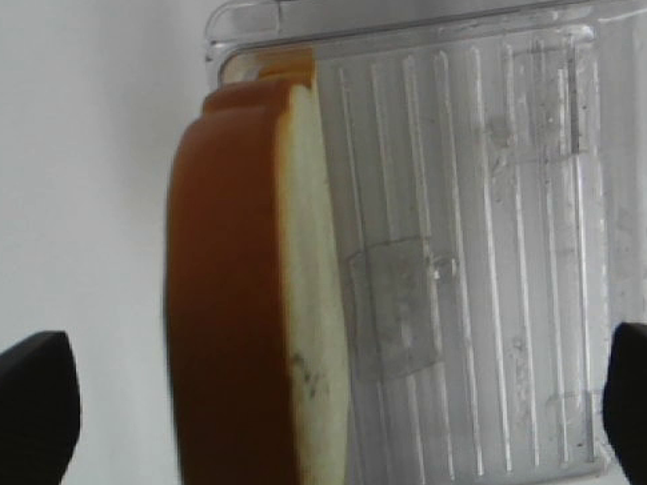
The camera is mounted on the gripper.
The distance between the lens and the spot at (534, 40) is 22.2 cm.
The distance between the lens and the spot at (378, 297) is 24.2 cm.
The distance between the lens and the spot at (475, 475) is 26.2 cm.
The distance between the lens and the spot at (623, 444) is 11.7 cm.
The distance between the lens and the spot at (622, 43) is 22.3 cm.
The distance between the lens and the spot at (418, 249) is 23.9 cm.
